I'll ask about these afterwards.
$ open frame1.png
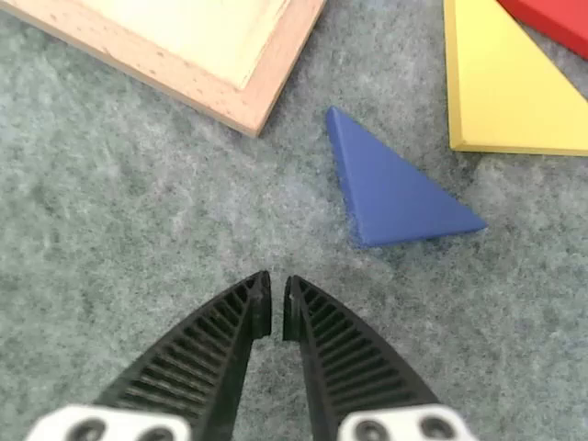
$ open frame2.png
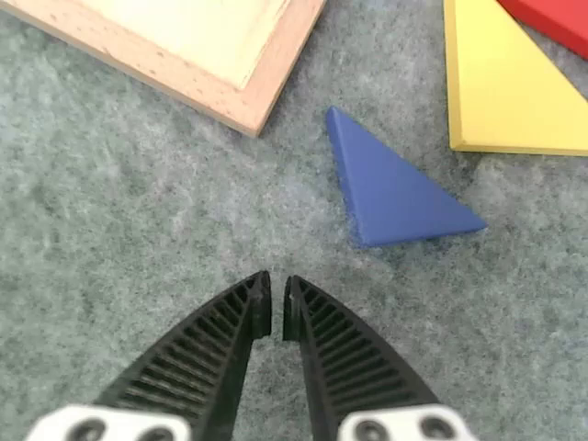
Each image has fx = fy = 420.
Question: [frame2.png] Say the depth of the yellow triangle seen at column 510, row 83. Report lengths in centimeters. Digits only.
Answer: 15.6

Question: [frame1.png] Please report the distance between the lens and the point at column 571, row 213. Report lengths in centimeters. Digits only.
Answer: 16.2

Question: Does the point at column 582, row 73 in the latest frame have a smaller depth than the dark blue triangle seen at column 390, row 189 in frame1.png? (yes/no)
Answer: No.

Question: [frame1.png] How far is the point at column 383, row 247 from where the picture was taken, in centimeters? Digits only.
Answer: 14.8

